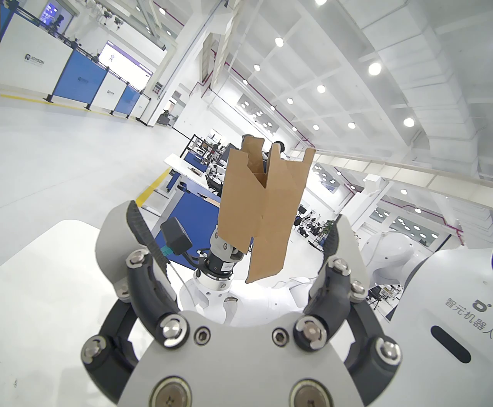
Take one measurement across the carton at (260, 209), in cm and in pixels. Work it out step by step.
Real span ~ 11.9 cm
Opposite edges: (221, 199), (293, 219)
Span in pixels = sqrt((293 - 221)**2 + (219 - 199)**2) = 75 px
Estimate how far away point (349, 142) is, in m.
5.503
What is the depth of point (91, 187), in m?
1.939
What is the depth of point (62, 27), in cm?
347.8
